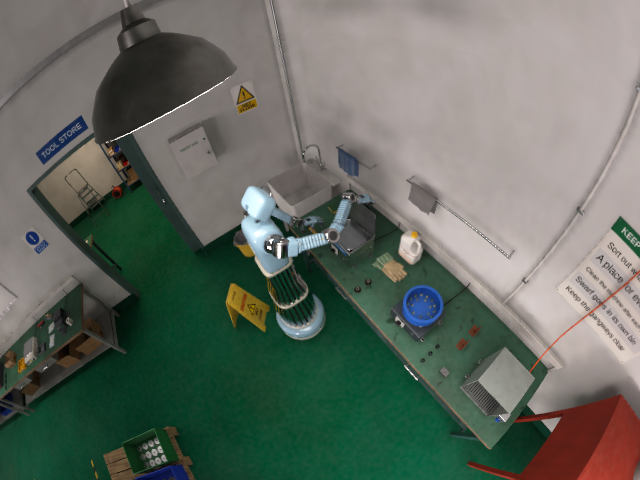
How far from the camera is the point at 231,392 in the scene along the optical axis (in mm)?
2216

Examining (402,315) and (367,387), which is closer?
(402,315)

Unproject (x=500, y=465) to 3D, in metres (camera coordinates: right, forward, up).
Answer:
(1.665, 1.368, -2.080)

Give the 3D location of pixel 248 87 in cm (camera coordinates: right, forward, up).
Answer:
(-72.3, 229.0, 154.2)

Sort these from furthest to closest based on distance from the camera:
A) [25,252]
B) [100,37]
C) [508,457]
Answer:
[25,252] > [508,457] > [100,37]

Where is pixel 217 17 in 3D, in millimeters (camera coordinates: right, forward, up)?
(-915, 1631, 1986)

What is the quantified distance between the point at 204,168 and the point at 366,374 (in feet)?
8.423

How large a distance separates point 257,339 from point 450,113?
8.442 ft

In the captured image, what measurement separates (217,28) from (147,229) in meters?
3.454

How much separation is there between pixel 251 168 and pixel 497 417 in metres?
3.270

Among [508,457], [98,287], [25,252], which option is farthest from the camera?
[98,287]

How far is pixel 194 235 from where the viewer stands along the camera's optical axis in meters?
3.034

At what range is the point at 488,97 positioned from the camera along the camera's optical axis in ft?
2.963

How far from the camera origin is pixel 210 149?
2.358m

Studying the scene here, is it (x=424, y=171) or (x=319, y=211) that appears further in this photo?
(x=319, y=211)

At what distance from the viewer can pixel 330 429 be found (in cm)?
192.6

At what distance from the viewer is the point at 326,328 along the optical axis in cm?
255.3

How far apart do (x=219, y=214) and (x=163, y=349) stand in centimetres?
180.3

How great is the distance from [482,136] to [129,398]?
404.2cm

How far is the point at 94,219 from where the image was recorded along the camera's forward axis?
14.600 ft

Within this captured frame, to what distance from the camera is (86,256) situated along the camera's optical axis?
2187mm

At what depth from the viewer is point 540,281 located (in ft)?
3.655
